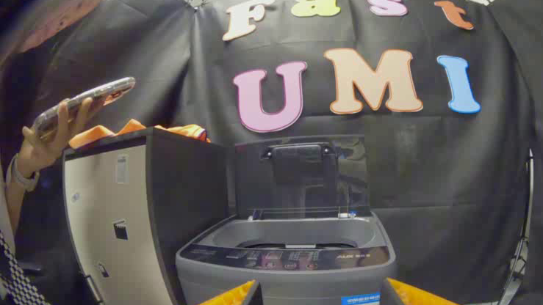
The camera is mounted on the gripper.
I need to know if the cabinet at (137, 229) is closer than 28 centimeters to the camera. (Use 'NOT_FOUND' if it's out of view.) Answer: No
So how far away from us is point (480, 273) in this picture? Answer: 54.2 centimeters
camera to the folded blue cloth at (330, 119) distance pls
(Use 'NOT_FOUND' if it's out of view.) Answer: NOT_FOUND
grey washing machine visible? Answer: Yes
